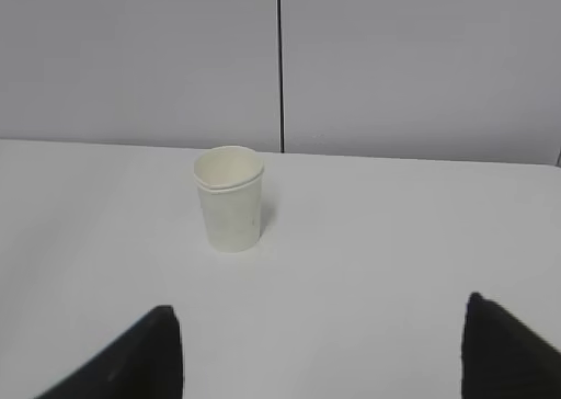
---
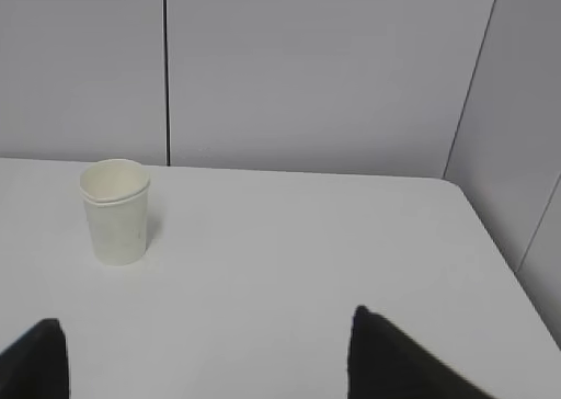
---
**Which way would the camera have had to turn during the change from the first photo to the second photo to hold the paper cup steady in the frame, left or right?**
left

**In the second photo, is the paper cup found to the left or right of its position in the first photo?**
left

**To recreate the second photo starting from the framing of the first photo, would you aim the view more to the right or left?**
right

